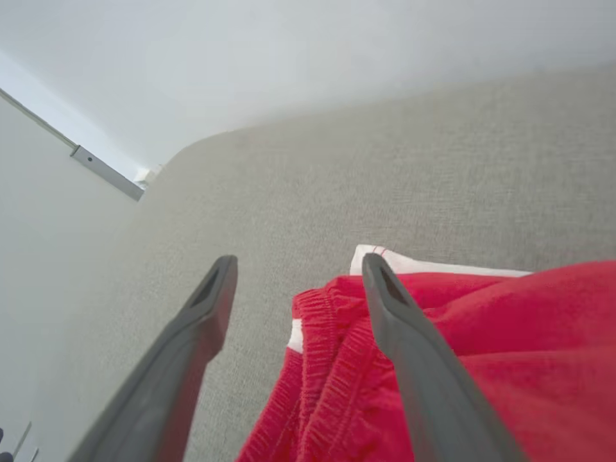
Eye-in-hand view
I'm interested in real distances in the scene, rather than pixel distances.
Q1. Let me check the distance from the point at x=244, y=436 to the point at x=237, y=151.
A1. 12.7 in

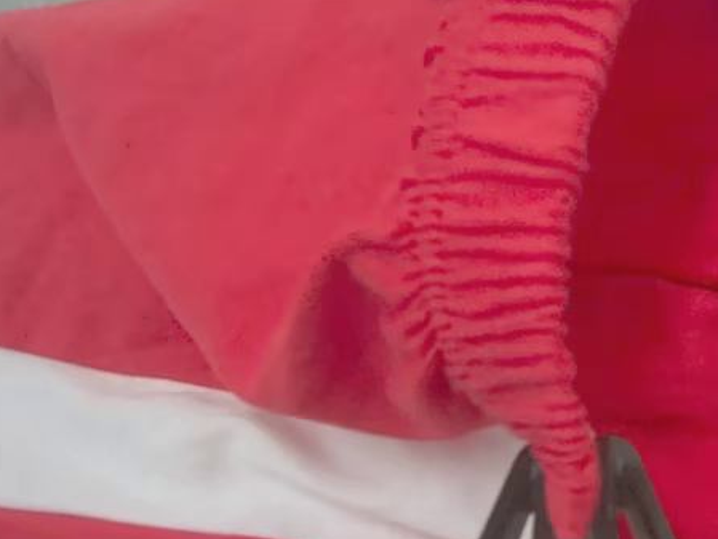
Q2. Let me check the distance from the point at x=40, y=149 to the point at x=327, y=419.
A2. 4.5 in

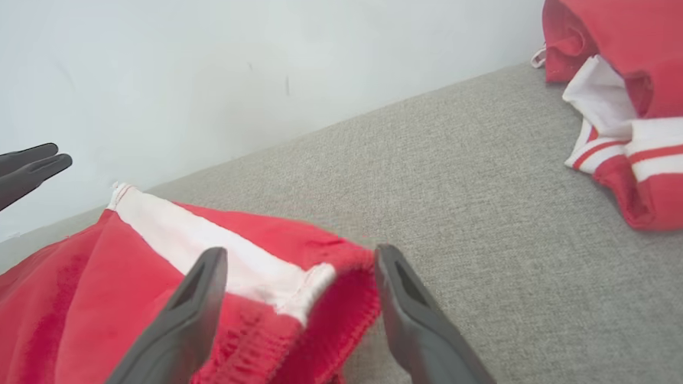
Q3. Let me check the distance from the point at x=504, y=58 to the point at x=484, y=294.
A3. 15.3 in

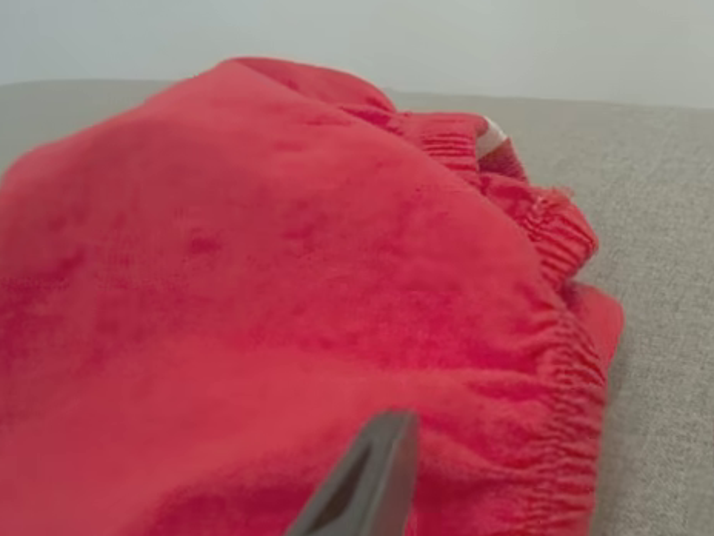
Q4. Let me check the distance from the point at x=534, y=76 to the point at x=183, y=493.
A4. 19.5 in

